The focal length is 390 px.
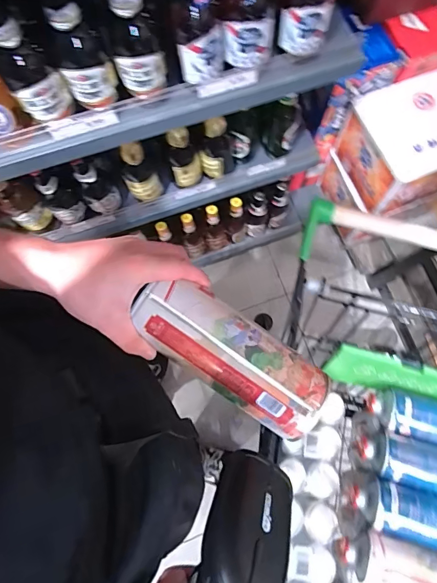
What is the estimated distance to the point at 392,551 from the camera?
70.7 cm

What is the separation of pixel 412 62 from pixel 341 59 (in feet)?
1.311

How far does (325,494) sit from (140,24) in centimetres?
85.4

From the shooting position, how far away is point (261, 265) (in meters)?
1.568

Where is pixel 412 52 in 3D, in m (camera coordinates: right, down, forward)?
(0.503, -0.621, 0.925)

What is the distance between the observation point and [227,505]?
1.000 feet

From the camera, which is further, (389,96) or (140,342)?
(389,96)

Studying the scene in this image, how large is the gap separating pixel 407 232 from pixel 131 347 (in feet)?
1.270

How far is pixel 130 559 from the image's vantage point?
412mm

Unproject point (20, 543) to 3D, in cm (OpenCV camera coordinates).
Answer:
(-11.5, 14.5, 25.9)

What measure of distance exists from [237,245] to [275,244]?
0.221m

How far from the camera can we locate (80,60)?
51.0 cm

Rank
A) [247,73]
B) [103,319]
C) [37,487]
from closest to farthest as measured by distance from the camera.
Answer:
[37,487], [103,319], [247,73]

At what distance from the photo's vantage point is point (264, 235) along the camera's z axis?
1360 millimetres

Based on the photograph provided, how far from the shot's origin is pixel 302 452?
0.805m

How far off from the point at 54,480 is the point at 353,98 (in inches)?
39.77

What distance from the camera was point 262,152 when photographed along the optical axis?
0.976 meters

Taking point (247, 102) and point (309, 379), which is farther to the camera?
point (247, 102)

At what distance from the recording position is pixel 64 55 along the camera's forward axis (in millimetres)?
514

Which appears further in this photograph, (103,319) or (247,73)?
(247,73)

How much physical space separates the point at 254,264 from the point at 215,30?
110.1cm

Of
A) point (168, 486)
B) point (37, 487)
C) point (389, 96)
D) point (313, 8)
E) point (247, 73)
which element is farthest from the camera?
point (389, 96)

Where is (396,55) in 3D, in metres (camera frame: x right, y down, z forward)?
(0.427, -0.568, 0.859)
